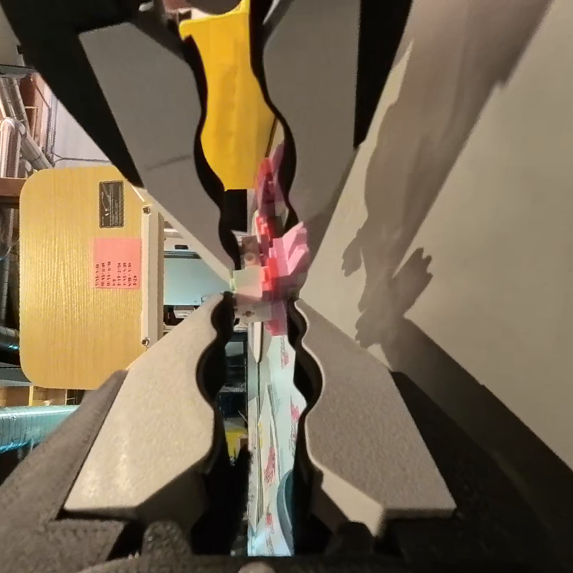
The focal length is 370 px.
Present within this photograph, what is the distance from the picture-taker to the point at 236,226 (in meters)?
1.836

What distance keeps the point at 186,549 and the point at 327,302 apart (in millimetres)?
194

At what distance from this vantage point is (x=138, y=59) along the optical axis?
9.9 cm

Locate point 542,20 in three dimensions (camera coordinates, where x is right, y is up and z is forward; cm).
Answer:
(5.8, 5.9, 9.9)

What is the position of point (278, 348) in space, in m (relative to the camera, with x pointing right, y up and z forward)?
(-0.013, -0.073, 0.396)

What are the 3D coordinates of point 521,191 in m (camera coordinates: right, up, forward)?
(0.057, 0.022, 0.098)

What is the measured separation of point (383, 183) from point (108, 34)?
117 millimetres

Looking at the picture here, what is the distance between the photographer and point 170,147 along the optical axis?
113mm

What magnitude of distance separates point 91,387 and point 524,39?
1.946ft

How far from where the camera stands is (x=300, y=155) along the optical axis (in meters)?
0.123

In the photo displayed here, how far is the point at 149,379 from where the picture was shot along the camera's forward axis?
8.7cm

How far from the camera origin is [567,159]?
0.088 meters

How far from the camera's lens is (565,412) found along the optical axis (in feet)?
0.260

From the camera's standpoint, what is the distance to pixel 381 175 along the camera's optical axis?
0.583ft

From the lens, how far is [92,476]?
0.201 feet
